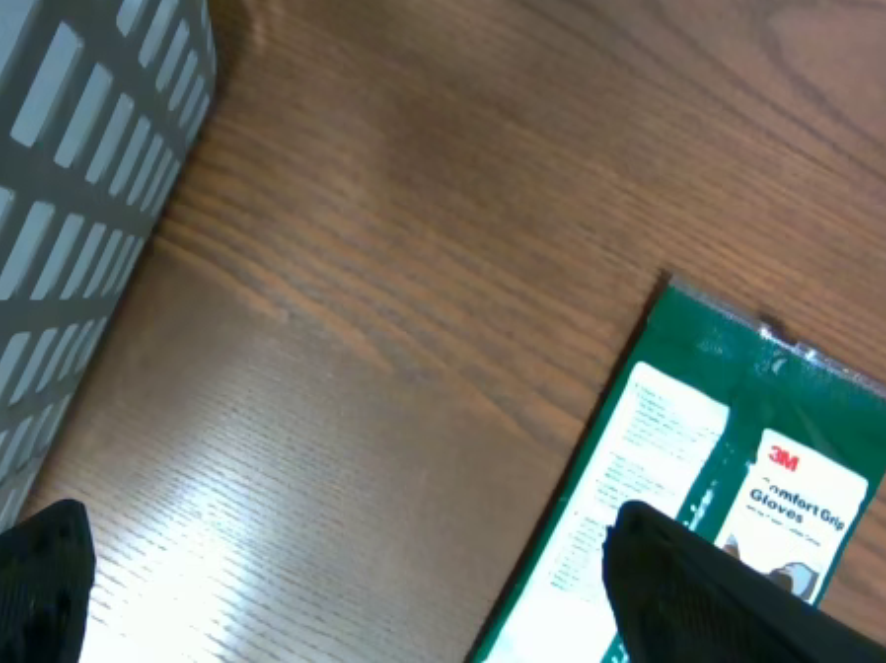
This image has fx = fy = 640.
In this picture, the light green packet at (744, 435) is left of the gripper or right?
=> Right
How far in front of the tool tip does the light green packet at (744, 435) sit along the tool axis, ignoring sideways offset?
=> Roughly 184 mm
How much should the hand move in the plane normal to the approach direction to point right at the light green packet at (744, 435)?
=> Right 195 mm / down 122 mm
